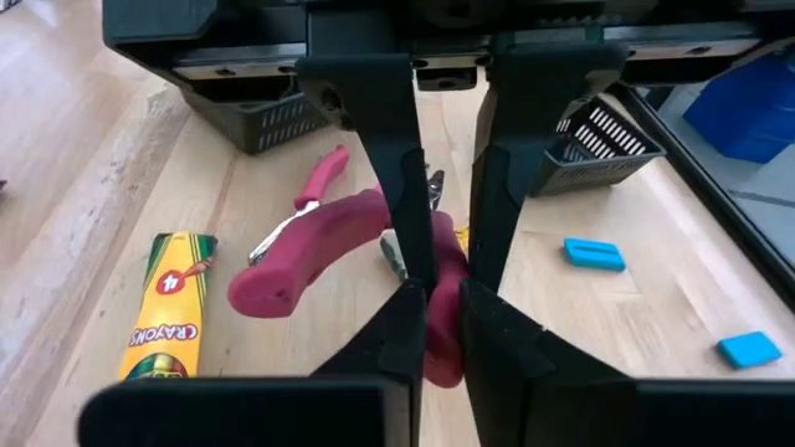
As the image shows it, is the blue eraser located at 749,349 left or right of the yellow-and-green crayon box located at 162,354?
right
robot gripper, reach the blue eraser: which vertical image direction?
down
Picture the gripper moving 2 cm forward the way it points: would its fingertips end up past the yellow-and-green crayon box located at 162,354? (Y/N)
N
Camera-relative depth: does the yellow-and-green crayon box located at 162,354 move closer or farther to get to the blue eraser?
farther
